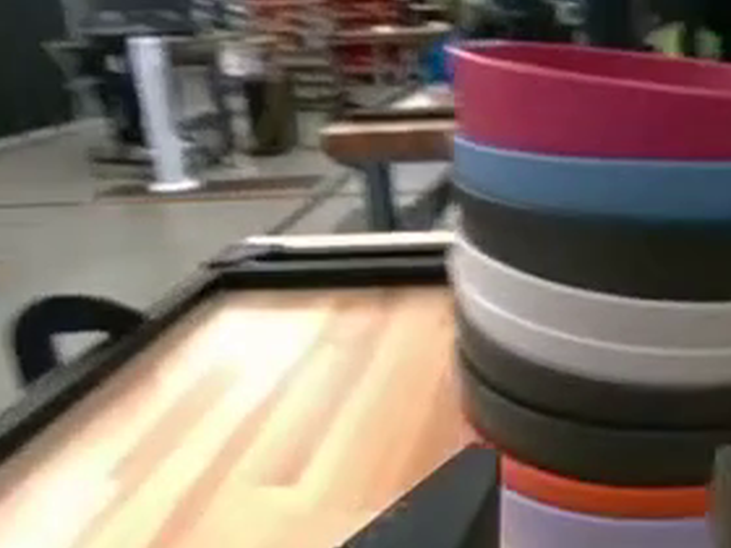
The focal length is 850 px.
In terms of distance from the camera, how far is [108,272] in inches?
167.28

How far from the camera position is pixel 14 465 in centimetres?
54.3

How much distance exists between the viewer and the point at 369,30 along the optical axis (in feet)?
19.016

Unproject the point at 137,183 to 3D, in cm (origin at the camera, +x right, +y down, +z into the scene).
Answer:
(-147.3, -58.4, 613.4)

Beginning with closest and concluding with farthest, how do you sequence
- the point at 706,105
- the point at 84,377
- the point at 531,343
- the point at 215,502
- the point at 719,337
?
the point at 706,105 < the point at 719,337 < the point at 531,343 < the point at 215,502 < the point at 84,377

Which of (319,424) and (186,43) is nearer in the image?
(319,424)

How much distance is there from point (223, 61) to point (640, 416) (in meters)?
6.444

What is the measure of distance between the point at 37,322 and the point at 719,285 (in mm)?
576

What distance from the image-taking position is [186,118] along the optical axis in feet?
21.714

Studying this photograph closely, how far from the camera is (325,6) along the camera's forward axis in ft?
19.553

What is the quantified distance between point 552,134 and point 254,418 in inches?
14.97

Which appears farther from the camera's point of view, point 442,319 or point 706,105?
point 442,319

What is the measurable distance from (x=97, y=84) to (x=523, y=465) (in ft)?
21.683

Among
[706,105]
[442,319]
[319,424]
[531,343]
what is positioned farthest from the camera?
[442,319]

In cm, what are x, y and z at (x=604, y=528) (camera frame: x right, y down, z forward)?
(7.7, 8.2, 26.0)

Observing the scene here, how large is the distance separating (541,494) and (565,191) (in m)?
0.102

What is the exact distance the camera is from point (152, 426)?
22.43 inches

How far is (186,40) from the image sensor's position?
622.8 cm

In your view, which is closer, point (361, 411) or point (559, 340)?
point (559, 340)

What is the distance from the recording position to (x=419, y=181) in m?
2.538

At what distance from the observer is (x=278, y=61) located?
6.277m

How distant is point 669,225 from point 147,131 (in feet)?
19.875

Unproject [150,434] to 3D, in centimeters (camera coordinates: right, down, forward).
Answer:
(-13.1, 10.2, 56.2)
